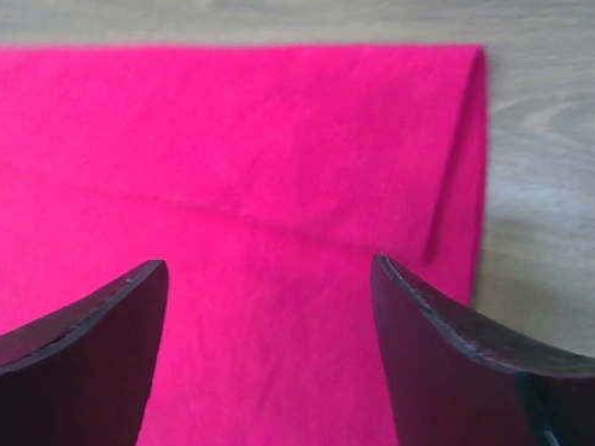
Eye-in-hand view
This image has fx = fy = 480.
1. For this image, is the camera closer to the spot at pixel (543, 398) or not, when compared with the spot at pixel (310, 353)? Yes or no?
Yes
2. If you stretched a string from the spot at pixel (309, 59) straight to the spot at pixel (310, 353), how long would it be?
143 millimetres
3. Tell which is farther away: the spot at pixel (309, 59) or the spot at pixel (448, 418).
The spot at pixel (309, 59)
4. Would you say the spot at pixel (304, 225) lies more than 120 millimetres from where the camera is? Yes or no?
Yes
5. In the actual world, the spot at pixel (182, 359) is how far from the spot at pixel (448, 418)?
200 millimetres
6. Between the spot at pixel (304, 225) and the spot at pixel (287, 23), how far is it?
107 millimetres
